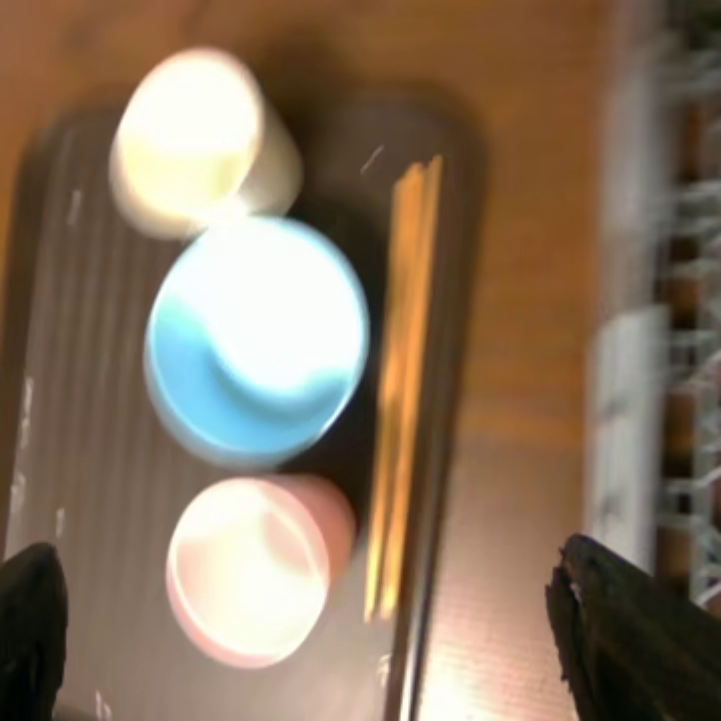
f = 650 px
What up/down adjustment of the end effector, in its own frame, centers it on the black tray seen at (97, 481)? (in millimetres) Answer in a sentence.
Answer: The gripper's vertical error to the black tray seen at (97, 481), expressed in its own frame, is 177 millimeters down.
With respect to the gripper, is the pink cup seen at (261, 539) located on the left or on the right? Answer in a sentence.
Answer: Horizontally, the pink cup seen at (261, 539) is offset from the gripper to the left.
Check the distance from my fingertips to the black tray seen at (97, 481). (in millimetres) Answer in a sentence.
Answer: The gap between the jaw tips and the black tray seen at (97, 481) is about 355 millimeters.
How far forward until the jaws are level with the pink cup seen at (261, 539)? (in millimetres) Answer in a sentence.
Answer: Looking down the gripper's axis, the fingertips are behind the pink cup seen at (261, 539) by 180 millimeters.
